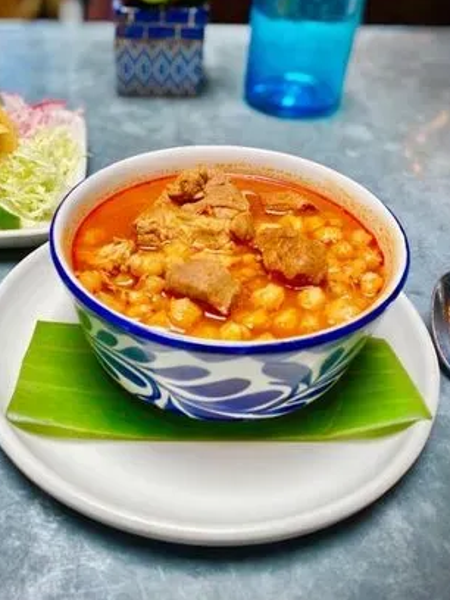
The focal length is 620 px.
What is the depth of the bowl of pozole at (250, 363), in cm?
29.1
